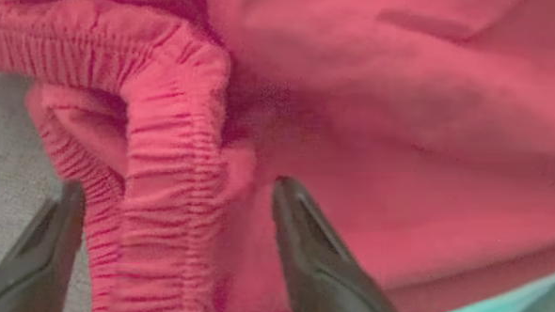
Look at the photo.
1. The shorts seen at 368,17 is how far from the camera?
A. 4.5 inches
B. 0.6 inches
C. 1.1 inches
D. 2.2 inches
A
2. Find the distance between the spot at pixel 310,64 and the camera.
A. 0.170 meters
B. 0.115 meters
B
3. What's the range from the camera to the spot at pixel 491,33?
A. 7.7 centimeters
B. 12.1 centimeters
B
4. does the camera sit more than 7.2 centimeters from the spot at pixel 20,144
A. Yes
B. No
A
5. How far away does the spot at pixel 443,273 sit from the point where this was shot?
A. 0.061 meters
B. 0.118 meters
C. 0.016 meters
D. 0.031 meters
B
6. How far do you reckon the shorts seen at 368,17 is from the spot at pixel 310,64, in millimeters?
16 millimeters.
